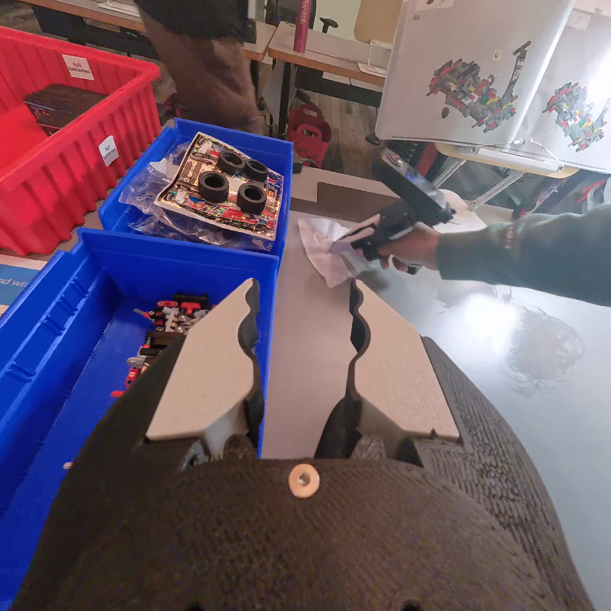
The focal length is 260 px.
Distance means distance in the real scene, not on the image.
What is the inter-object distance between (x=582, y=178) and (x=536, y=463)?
24.53 inches

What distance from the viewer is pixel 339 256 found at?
1.556 feet

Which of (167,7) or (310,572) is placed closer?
(310,572)

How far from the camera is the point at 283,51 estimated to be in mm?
1254

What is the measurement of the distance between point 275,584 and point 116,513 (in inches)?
1.31

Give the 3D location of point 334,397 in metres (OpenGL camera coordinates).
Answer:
(0.036, -0.115, -0.320)

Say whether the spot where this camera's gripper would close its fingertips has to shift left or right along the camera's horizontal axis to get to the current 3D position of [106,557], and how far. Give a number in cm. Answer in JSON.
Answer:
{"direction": "left", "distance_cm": 3.2}

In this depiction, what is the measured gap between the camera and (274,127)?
221.2cm

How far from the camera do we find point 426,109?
0.442 m

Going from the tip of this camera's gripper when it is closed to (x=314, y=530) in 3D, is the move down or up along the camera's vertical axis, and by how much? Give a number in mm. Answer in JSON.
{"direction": "down", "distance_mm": 53}

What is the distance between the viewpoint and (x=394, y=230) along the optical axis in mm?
367

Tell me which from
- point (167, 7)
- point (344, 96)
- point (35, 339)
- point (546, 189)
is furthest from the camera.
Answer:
point (344, 96)

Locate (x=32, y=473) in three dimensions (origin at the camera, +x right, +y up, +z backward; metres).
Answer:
(-0.242, -0.149, -0.228)

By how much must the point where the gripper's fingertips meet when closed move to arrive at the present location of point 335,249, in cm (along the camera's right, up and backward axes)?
(5.4, 8.5, -30.5)

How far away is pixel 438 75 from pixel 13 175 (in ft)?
1.912

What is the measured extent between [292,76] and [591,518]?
7.241 feet

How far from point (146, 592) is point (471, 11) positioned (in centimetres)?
64.7

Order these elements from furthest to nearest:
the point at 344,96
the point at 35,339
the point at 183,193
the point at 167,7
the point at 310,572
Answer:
the point at 344,96, the point at 167,7, the point at 183,193, the point at 35,339, the point at 310,572

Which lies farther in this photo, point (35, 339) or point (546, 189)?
point (546, 189)

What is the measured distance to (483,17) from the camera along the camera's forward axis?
1.247 ft

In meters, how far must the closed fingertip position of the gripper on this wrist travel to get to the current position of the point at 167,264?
0.224

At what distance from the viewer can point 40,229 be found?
0.970ft

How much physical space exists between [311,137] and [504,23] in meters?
1.660

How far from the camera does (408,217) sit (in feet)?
1.166

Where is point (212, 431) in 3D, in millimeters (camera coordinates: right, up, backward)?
(-23, -31, -63)

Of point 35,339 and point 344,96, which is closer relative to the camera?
point 35,339

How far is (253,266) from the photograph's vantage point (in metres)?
0.307
